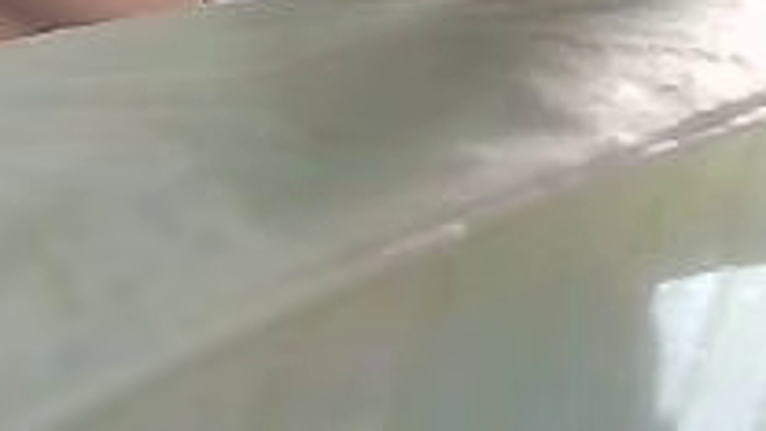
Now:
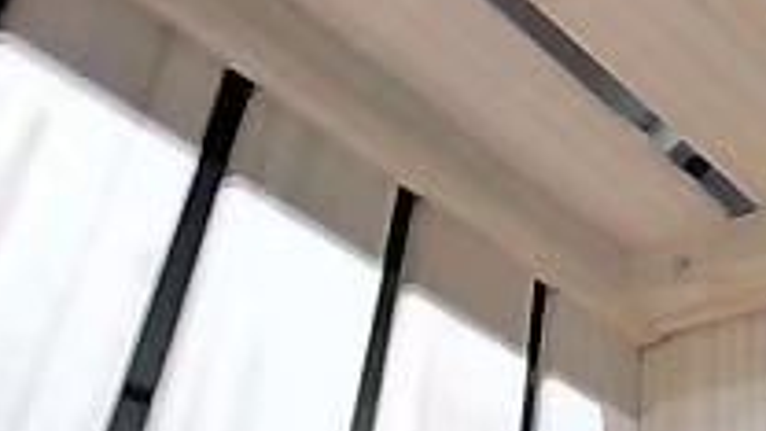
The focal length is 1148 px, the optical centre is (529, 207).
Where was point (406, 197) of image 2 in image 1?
out of view
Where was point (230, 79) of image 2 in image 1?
out of view
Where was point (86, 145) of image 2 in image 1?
out of view
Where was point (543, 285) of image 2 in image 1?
out of view
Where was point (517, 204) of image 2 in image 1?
out of view
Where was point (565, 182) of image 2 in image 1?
out of view
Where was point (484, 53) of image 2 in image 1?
out of view
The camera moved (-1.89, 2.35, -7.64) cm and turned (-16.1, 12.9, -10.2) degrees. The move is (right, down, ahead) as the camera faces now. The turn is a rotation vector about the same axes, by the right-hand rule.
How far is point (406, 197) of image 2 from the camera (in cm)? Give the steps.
In image 1: out of view, so can't triangulate
Estimated depth ~ 42.4 cm
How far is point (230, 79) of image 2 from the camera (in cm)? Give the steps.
In image 1: out of view, so can't triangulate
Estimated depth ~ 37.3 cm
